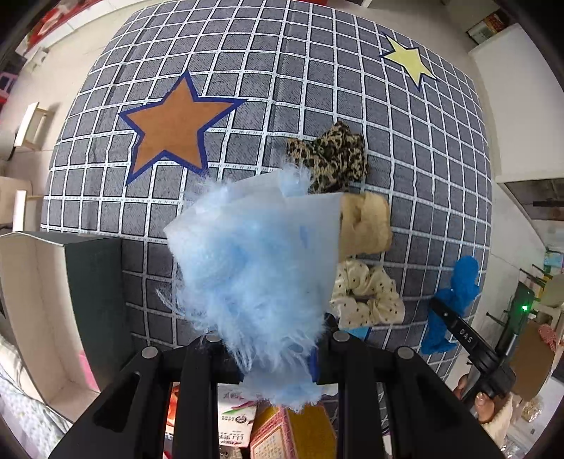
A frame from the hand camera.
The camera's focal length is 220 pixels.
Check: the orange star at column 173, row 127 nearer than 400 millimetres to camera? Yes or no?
Yes

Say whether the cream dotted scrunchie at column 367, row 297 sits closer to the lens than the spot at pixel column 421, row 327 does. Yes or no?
Yes

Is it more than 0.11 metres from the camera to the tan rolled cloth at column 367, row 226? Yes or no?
Yes

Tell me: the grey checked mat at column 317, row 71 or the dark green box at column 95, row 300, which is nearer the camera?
Closer: the dark green box

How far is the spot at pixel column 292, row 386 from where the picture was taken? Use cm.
Approximately 7.7 centimetres.

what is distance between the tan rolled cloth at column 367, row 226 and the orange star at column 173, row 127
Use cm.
About 23.4 centimetres, straight-line.

